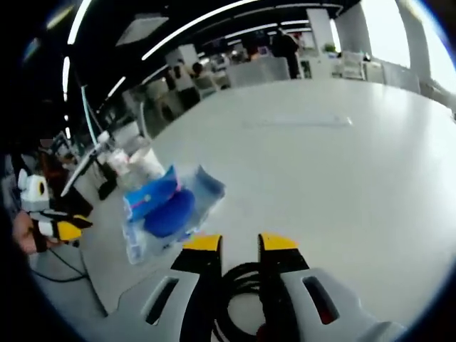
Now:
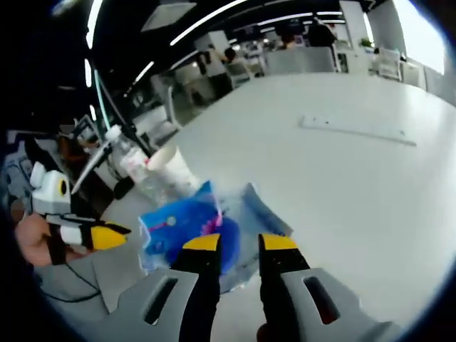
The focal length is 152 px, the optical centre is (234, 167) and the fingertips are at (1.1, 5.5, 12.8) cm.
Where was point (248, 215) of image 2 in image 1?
[199, 186]
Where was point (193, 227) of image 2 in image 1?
[162, 198]
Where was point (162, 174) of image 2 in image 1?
[140, 165]
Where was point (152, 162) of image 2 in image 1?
[132, 158]
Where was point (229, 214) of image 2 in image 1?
[187, 186]
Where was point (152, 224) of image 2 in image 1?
[134, 202]
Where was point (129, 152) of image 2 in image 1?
[114, 152]
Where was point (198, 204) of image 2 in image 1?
[165, 182]
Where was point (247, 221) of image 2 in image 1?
[199, 190]
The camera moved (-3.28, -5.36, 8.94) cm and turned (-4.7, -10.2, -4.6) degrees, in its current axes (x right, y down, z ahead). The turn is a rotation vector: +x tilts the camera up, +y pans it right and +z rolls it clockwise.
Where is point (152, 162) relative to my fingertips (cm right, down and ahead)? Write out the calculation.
Match in image 1: (132, 158)
Lens distortion: too large to triangulate
Estimated depth ≈ 25.0 cm
Right of the camera ≈ -15.2 cm
Down from the camera ≈ -0.8 cm
Offset = (right, down, depth) - fingertips = (-15.2, -0.8, 25.0) - (1.1, 5.5, 12.8) = (-16.3, -6.3, 12.2) cm
Between the fingers? no
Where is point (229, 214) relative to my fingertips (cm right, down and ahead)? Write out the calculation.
Match in image 1: (187, 186)
Lens distortion: small
Without the rotation = (187, 186) rotated by (4.7, 10.2, 4.6) degrees = (215, 170)
Parallax in y = 170 - 214 = -44 px
Pixels from centre = 170 - 167 = 3 px
Depth = (focal length · move down - pixels from centre · move ahead) / parallax = (152 · (-5.36) - 3 · 8.94) / (-44) = (-814.72 - 26.82) / (-44) = -841.54 / (-44) = 19.1 cm
Right of the camera ≈ -0.7 cm
Down from the camera ≈ 6.1 cm
Offset = (right, down, depth) - fingertips = (-0.7, 6.1, 19.1) - (1.1, 5.5, 12.8) = (-1.8, 0.6, 6.3) cm
Between the fingers? no
